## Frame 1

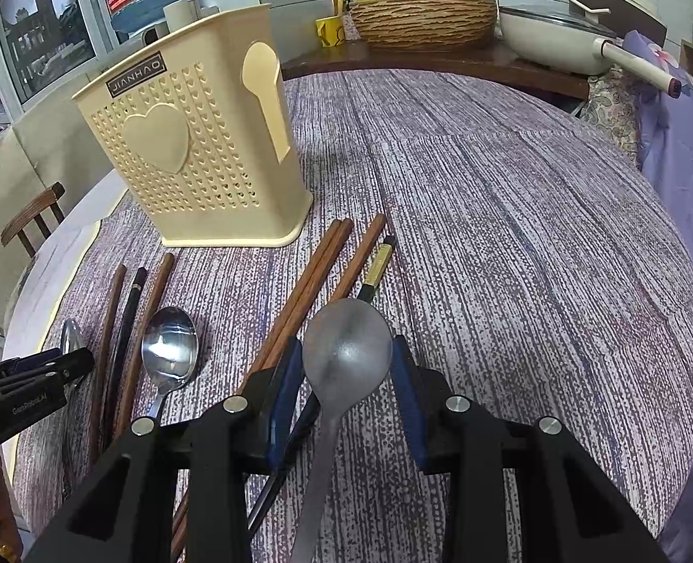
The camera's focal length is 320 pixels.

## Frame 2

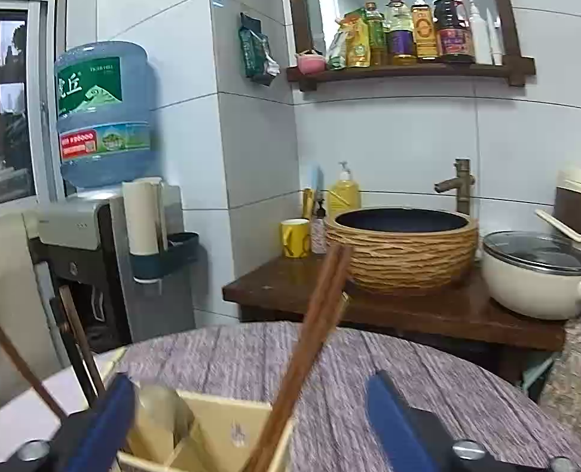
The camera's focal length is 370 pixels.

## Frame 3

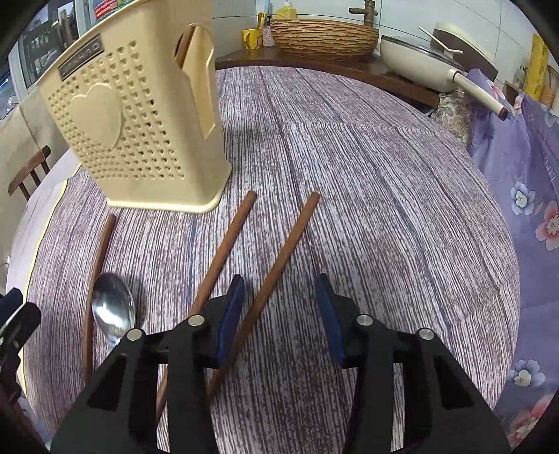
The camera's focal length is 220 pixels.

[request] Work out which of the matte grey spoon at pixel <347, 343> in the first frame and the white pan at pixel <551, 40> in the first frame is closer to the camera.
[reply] the matte grey spoon
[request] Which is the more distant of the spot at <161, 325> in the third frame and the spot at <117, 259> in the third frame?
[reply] the spot at <117, 259> in the third frame
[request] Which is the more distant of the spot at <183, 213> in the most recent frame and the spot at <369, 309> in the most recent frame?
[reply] the spot at <183, 213> in the most recent frame
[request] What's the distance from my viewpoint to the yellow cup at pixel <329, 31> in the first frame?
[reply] approximately 771 millimeters
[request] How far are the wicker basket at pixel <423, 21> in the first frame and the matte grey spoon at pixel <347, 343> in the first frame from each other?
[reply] approximately 692 millimeters
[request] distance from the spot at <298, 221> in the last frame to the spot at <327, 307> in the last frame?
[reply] approximately 74 millimeters
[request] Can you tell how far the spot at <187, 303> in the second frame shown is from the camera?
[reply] approximately 1018 millimeters
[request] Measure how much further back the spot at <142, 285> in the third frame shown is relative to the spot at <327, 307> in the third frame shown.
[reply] approximately 33 millimeters
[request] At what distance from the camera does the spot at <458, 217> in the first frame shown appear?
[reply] approximately 205 millimeters
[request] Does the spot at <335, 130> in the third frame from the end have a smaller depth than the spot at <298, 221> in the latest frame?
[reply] no
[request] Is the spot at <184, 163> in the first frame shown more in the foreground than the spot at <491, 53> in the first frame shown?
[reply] yes
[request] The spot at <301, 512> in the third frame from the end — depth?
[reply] approximately 107 millimeters
